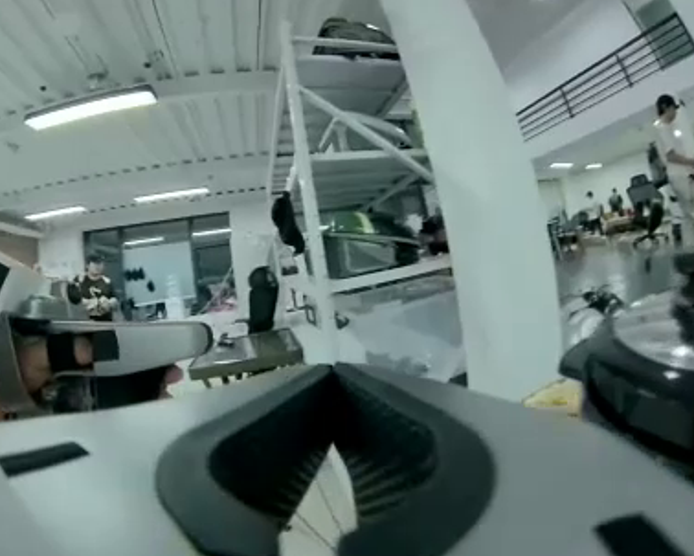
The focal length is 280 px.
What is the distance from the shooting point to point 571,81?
399.7 cm

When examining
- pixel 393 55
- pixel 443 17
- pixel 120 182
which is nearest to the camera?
pixel 443 17

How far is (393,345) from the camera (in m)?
1.011

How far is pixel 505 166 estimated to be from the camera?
0.745m

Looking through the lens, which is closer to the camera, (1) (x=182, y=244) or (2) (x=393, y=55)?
(2) (x=393, y=55)

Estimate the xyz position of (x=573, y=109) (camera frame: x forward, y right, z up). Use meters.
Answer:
(4.237, 4.915, 3.301)

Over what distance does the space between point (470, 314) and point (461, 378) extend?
35.6cm

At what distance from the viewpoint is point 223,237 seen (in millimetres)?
4420

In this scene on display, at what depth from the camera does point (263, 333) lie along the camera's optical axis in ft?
6.702

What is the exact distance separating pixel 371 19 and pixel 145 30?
1.633m

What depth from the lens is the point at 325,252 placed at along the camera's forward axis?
101.8 centimetres

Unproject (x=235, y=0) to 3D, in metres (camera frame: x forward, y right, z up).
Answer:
(1.170, -0.731, 1.796)

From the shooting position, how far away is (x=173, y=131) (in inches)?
102.31

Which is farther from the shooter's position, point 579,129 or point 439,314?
point 579,129

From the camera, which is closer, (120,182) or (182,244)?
(120,182)

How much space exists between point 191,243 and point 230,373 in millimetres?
3595

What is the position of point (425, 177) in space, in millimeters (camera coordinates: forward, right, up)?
(935, 287, 358)

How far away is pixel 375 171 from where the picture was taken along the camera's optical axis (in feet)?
3.587

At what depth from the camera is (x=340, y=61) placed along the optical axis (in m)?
0.862

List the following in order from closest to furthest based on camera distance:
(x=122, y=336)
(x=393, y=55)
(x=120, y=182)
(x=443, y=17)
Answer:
(x=122, y=336)
(x=443, y=17)
(x=393, y=55)
(x=120, y=182)

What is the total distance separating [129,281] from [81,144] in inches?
96.43

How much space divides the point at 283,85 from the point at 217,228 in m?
3.942

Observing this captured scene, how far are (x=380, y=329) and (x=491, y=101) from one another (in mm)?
864
